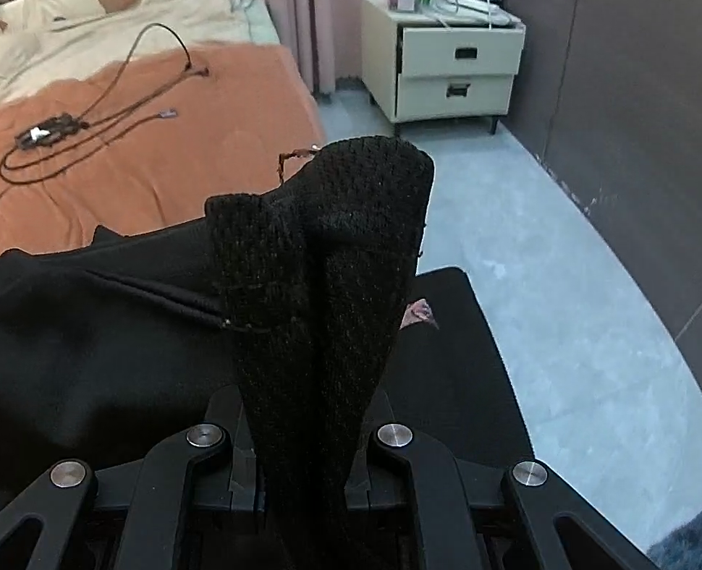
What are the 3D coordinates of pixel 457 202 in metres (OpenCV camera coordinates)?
(0.265, -0.200, 1.081)

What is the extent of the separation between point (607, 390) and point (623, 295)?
0.879 feet

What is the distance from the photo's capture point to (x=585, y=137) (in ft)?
3.25

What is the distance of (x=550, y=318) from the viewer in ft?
2.83

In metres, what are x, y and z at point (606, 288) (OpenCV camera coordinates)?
(0.587, 0.021, 0.912)

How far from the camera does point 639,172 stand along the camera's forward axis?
0.85 meters

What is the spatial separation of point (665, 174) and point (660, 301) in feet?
0.95

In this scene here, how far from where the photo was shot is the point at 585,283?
3.008 ft

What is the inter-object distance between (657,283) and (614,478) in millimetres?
485

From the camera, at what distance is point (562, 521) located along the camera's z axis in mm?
60

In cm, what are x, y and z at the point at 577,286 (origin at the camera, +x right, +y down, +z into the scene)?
(50.8, 1.5, 91.3)

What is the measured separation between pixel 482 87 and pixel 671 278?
732mm

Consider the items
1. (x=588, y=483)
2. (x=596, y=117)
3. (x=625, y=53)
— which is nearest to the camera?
(x=588, y=483)

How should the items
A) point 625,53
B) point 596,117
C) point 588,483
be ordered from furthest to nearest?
1. point 596,117
2. point 625,53
3. point 588,483

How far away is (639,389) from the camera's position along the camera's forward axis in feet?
2.43

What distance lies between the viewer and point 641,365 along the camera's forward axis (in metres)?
0.78

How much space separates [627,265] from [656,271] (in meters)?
0.09

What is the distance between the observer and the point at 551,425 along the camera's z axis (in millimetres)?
710

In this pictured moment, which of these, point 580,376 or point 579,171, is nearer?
point 580,376

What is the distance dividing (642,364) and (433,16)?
959 millimetres

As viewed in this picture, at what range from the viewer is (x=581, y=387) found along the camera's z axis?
75.6 cm

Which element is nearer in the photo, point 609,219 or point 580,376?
point 580,376

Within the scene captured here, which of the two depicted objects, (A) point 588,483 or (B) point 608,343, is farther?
(B) point 608,343
